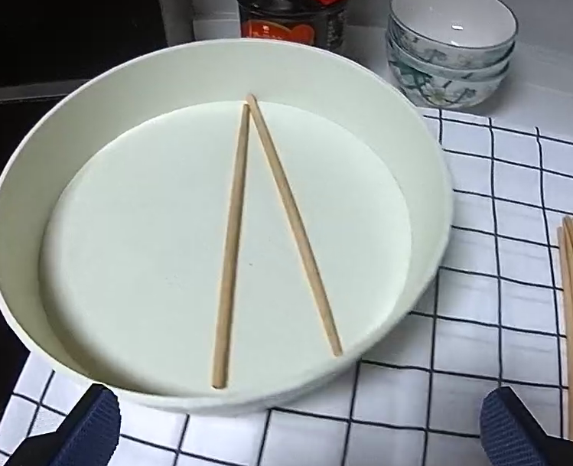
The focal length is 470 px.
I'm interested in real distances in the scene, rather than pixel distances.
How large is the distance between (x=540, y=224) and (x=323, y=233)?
18.2 cm

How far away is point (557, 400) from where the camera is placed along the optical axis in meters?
0.254

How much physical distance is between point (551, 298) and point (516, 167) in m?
0.124

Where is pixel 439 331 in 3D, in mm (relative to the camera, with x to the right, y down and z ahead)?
(99, 63, 287)

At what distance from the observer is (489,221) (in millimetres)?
340

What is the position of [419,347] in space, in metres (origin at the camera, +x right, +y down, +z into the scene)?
(0.084, 0.071, 0.282)

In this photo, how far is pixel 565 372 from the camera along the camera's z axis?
26.6 centimetres

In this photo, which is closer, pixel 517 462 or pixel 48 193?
pixel 517 462

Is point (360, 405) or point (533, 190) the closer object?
point (360, 405)

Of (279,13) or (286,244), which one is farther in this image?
(279,13)

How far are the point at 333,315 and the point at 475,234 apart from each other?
0.452 feet

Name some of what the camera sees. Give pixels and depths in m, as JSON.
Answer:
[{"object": "white basin", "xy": [424, 177], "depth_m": 0.291}]

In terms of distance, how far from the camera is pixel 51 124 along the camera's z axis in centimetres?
31.0

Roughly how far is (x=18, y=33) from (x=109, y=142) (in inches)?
7.96

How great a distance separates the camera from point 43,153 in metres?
0.310

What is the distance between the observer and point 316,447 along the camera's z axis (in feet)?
0.806

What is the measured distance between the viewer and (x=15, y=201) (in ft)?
0.923

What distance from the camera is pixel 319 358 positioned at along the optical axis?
0.841 feet
